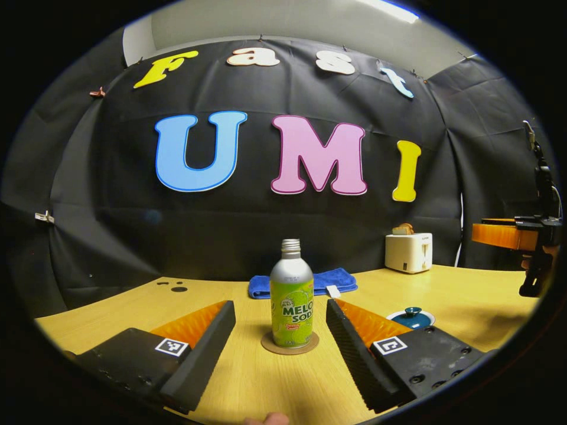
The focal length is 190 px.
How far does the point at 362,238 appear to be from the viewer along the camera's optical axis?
0.596m

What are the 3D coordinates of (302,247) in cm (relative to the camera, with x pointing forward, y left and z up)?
(56.6, -5.9, -12.0)

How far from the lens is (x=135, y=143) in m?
0.482

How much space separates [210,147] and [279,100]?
1.012ft

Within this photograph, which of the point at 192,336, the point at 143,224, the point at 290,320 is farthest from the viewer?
the point at 143,224

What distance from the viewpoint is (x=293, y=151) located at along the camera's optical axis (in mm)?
555

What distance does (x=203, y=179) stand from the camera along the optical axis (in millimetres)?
514

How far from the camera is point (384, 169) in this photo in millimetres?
614

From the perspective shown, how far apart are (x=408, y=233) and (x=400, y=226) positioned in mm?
52

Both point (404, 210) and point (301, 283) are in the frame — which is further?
point (404, 210)

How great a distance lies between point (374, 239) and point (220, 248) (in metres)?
0.517

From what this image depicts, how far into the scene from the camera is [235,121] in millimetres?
534

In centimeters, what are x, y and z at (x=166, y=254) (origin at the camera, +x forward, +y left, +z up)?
(51.0, 37.7, -15.3)

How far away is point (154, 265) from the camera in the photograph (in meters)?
0.502

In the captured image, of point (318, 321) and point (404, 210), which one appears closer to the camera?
point (318, 321)

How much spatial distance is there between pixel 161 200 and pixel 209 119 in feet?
1.107

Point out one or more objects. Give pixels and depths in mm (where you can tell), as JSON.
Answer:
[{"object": "folded blue cloth", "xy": [333, 280], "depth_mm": 502}, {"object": "round brown coaster", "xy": [291, 350], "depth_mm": 198}, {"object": "white toaster", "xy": [409, 252], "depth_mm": 509}, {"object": "wooden table", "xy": [469, 301]}]

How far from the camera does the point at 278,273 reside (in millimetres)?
232
